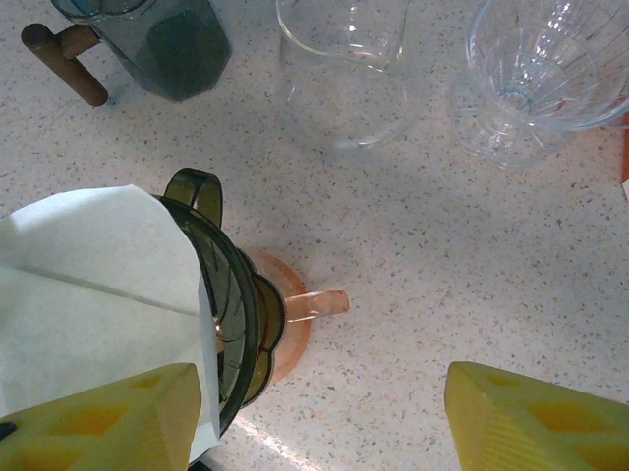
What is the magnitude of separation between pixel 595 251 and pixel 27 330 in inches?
13.52

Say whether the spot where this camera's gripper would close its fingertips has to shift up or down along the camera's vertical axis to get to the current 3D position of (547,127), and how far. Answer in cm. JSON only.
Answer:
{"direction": "up", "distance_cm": 10.0}

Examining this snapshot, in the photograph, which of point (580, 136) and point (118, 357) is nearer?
point (118, 357)

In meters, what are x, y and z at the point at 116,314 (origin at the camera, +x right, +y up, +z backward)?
(-0.072, -0.027, -0.137)

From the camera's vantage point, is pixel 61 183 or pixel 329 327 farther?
pixel 61 183

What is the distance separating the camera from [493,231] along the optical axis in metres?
0.29

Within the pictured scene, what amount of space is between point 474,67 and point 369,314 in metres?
0.18

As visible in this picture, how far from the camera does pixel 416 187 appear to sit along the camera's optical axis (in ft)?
0.99

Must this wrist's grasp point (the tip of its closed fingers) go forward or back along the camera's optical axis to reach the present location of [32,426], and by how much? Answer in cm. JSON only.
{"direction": "back", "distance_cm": 3.0}

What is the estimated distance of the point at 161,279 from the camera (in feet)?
0.44

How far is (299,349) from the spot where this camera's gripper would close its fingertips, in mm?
205

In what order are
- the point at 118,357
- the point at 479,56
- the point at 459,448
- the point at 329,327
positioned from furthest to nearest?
the point at 329,327, the point at 479,56, the point at 118,357, the point at 459,448

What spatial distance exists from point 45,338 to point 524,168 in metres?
0.32

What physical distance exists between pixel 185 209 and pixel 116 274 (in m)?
0.03

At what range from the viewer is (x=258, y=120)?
0.33 metres

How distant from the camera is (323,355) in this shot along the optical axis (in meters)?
0.29

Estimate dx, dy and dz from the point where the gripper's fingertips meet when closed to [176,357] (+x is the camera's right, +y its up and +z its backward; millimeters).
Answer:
(-50, -6, -40)

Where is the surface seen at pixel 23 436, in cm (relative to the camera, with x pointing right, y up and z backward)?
(-4.6, -3.1, -6.0)

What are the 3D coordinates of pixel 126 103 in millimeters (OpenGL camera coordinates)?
(-171, 123, -345)

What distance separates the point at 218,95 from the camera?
0.34 m

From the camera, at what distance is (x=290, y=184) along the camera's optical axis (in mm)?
315

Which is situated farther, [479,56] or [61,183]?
[61,183]

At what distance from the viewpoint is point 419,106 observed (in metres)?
0.32

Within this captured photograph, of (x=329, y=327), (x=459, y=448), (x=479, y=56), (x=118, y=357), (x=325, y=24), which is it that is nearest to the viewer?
(x=459, y=448)

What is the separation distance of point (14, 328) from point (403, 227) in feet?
0.80

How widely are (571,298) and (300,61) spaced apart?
0.942ft

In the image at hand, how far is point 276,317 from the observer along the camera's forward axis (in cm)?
20.1
